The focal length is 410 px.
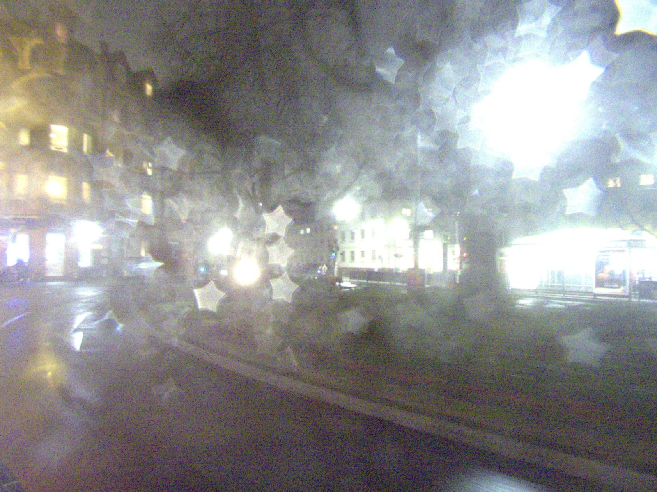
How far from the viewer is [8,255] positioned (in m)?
26.9

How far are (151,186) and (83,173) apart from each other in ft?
23.8

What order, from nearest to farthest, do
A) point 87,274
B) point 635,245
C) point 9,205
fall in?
point 635,245, point 9,205, point 87,274

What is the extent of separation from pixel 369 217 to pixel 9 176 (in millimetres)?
42482

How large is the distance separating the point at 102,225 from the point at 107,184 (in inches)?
142

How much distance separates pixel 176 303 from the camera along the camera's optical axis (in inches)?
460

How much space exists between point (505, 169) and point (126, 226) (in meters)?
48.8

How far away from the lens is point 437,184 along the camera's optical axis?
190ft

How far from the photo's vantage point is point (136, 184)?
35138 millimetres

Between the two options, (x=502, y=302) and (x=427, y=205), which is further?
(x=427, y=205)

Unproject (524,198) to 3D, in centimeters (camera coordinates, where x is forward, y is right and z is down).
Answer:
(5617, 2598, -614)

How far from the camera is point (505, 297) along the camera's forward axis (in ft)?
21.0

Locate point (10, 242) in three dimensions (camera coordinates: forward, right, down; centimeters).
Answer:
(2307, -1879, -20)

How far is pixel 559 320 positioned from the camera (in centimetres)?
605

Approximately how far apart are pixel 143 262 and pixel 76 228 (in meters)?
7.07

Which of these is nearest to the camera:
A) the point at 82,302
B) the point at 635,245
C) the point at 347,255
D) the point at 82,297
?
the point at 82,302

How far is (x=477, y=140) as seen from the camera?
21.7 ft

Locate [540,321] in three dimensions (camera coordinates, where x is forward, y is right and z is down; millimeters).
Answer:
(6499, 3226, 1118)

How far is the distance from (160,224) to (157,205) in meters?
1.70

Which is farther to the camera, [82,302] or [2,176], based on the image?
[2,176]

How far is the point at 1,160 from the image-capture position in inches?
1054

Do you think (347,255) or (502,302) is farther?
(347,255)

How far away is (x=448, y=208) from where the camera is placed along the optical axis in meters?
51.5
